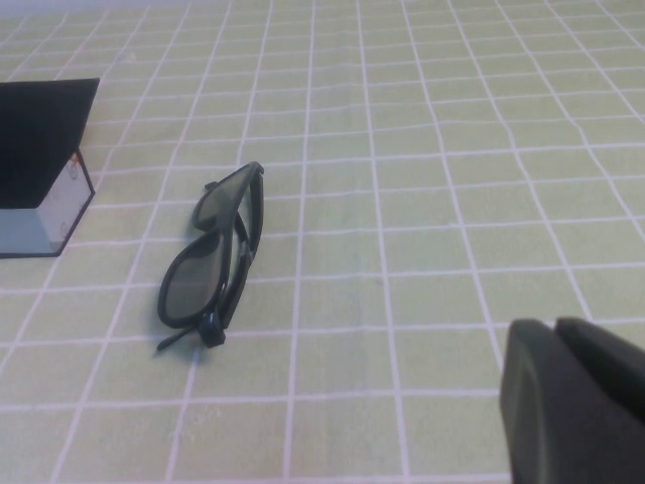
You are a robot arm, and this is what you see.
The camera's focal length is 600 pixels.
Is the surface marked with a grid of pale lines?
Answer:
Yes, it is.
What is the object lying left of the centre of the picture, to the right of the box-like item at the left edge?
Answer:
A pair of dark sunglasses
So which is further, pixel (198,88) or pixel (254,225)?
Answer:
Pixel (198,88)
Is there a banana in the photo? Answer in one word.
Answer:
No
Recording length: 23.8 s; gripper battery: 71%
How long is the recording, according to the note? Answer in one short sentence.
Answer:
The recording is 23.8 seconds long.
Depth reading at the case at (40,165)?
Answer:
373 millimeters
